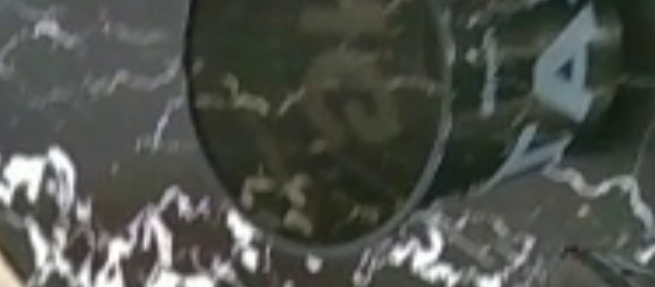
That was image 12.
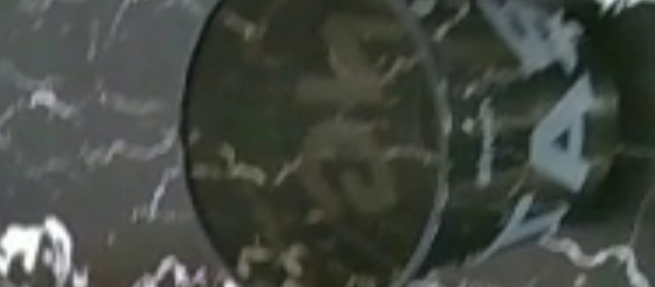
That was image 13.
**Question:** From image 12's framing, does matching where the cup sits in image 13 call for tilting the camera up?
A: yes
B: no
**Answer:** A

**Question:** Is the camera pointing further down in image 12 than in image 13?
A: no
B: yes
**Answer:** B

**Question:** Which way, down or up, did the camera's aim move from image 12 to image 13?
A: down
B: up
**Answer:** B

